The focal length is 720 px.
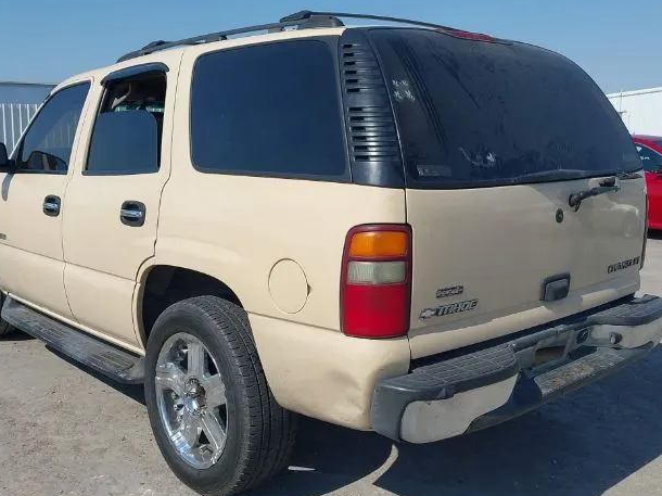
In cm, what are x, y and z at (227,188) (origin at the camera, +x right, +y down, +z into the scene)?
(-43, -25, 297)

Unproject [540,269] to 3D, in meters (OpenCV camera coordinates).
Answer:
(0.88, 0.09, 3.02)

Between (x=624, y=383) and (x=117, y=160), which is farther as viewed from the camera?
(x=624, y=383)

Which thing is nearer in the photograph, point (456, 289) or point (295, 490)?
point (456, 289)

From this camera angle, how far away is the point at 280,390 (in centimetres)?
276

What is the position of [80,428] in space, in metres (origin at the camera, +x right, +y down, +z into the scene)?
(-1.36, 0.98, 3.87)

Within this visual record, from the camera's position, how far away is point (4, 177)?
4.78m

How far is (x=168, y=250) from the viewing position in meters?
3.18

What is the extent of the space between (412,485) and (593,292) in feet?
4.04

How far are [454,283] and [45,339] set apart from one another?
2.63 metres

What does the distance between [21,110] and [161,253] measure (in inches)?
762

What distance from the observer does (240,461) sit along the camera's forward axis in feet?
9.47

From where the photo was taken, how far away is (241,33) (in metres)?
3.39

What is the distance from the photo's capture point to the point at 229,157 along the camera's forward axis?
3.06 m

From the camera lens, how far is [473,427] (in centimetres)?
266

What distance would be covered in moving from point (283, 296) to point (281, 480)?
3.64 ft

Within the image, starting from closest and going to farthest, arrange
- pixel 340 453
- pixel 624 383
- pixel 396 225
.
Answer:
pixel 396 225 → pixel 340 453 → pixel 624 383

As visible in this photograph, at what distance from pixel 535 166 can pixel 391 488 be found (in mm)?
1578

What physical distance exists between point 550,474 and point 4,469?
2598mm

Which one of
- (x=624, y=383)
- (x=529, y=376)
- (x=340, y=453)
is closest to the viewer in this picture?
(x=529, y=376)

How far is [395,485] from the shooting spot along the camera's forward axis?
3323mm

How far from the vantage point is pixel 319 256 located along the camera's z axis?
8.40 ft

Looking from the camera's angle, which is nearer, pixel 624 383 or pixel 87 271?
pixel 87 271
